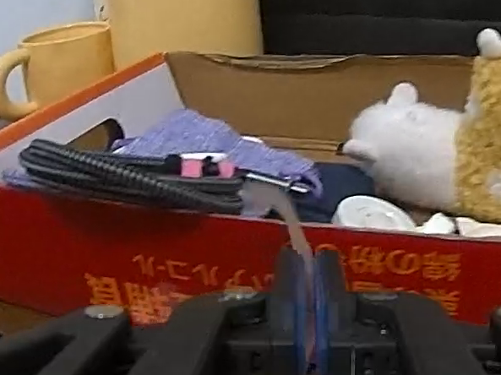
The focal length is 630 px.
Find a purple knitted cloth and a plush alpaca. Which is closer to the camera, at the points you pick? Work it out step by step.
Purple knitted cloth: pixel (186, 130), depth ≈ 33.8 cm
Plush alpaca: pixel (476, 160), depth ≈ 30.3 cm
Depths: 30.3 < 33.8
Closer: plush alpaca
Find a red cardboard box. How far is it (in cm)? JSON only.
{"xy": [45, 252], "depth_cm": 25.0}
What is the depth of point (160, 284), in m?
0.23
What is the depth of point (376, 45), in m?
0.60
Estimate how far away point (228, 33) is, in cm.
53.3
